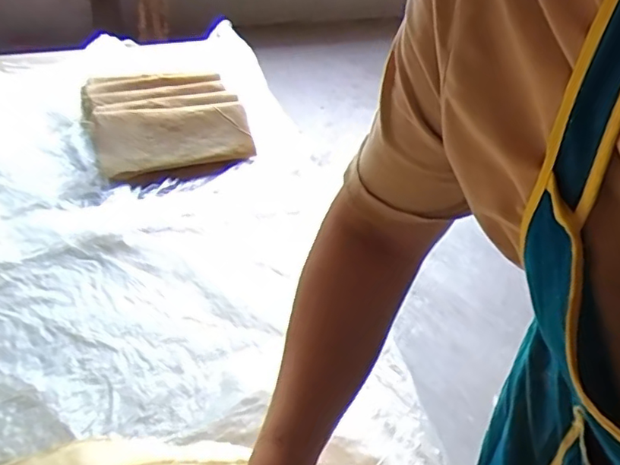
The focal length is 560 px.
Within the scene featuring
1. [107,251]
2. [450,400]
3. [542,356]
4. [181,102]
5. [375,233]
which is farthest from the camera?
[450,400]

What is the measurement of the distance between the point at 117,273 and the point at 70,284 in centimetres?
6.1

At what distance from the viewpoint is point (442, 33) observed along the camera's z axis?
0.276 metres

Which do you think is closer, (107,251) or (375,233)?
(375,233)

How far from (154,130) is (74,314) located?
1.205 ft

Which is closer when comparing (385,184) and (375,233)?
(385,184)

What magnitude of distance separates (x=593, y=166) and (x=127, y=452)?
0.506 metres

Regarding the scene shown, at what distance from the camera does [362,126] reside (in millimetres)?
2590

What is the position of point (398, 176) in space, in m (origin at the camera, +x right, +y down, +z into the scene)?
(0.057, -0.036, 0.360)

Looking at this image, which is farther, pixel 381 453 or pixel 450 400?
pixel 450 400

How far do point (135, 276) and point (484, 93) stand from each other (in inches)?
23.84

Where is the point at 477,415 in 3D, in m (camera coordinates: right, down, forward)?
(0.437, 0.478, 1.455)

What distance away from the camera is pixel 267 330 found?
2.240ft

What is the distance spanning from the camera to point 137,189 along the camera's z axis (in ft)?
2.964

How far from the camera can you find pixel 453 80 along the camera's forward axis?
28.0cm

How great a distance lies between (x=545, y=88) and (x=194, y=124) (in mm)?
793

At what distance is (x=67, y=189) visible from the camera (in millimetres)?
900

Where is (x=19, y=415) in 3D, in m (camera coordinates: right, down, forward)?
(-0.306, 0.193, 0.589)

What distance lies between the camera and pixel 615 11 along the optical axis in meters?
0.213

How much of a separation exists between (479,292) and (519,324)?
6.23 inches

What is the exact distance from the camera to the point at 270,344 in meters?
0.656

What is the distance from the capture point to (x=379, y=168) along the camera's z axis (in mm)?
370

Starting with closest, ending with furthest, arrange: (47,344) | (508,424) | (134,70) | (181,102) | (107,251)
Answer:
1. (508,424)
2. (47,344)
3. (107,251)
4. (181,102)
5. (134,70)
